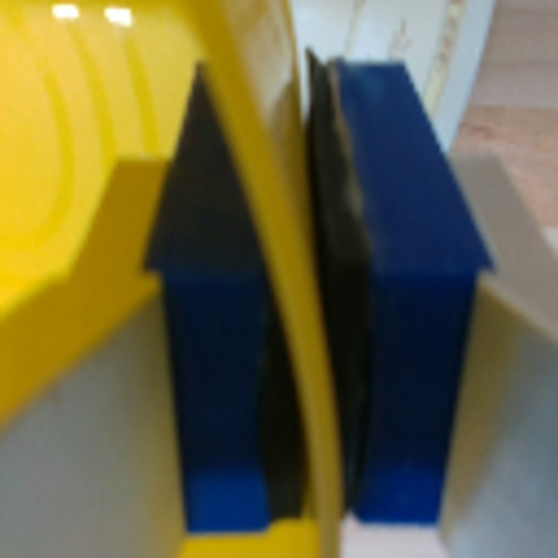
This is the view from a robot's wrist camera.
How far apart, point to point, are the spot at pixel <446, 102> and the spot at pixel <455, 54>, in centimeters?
They're about 1.2 cm apart.

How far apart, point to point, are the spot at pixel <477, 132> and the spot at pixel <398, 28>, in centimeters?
They're about 4.3 cm apart.

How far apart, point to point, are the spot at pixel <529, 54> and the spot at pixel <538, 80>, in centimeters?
They're about 0.8 cm apart.

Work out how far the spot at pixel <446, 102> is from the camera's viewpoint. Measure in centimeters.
Depth: 18.8 cm.

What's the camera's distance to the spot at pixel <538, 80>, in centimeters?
18.9 cm from the camera.

